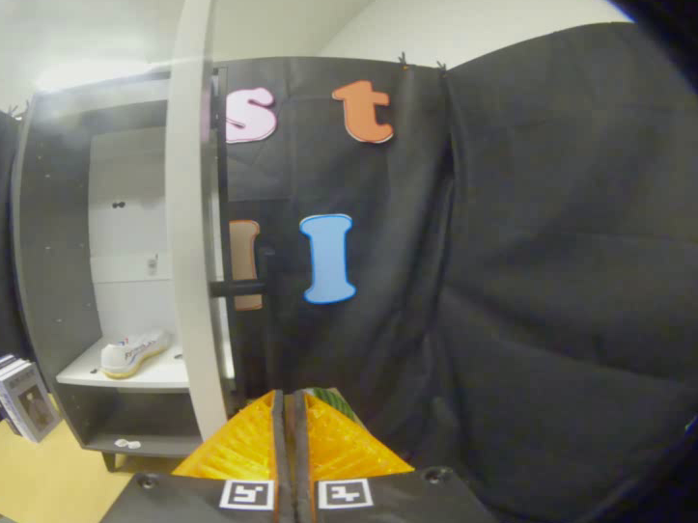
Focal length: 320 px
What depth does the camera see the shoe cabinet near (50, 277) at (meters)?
Estimated at 0.415 meters.
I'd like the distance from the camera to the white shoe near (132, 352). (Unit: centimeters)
It's 46.7 centimeters away.
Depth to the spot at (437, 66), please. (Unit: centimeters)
Approximately 96.6 centimeters.
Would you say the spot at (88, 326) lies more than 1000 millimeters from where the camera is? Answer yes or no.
No.
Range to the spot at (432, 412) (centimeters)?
115.8 centimeters, roughly.
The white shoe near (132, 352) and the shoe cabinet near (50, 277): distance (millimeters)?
I get 251 millimeters.
